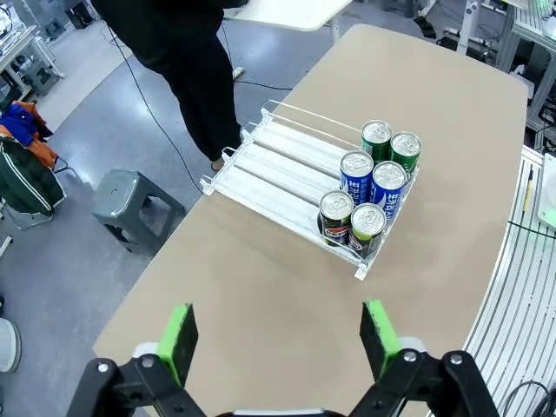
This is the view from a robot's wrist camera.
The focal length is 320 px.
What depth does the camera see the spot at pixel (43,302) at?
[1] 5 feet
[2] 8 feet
1
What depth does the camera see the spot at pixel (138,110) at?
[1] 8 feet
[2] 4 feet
1
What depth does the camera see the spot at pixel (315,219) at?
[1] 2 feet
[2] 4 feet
1
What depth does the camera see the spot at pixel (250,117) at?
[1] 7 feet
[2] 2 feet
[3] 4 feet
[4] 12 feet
1
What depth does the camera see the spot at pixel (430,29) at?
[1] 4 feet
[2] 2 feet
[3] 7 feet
3
